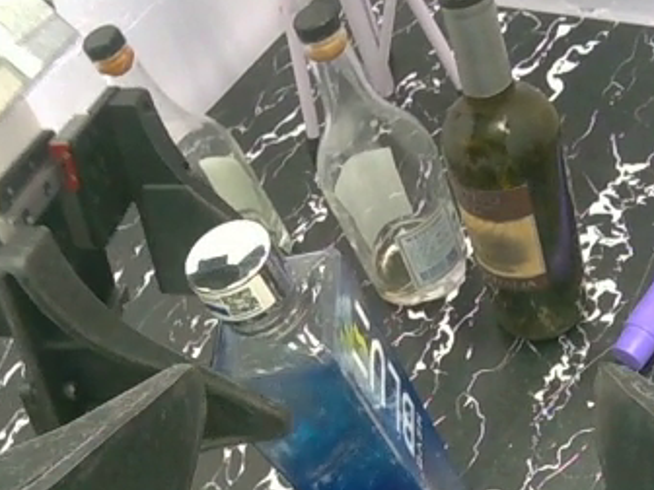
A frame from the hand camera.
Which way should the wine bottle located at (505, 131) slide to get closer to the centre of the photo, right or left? Left.
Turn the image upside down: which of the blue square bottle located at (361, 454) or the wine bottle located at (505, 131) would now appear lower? The wine bottle.
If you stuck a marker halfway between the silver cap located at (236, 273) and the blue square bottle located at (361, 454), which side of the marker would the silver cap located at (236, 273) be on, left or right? Left.
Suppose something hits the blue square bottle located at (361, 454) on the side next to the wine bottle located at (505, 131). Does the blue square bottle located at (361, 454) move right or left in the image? Left.
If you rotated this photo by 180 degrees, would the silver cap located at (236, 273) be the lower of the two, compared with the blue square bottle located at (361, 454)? Yes.
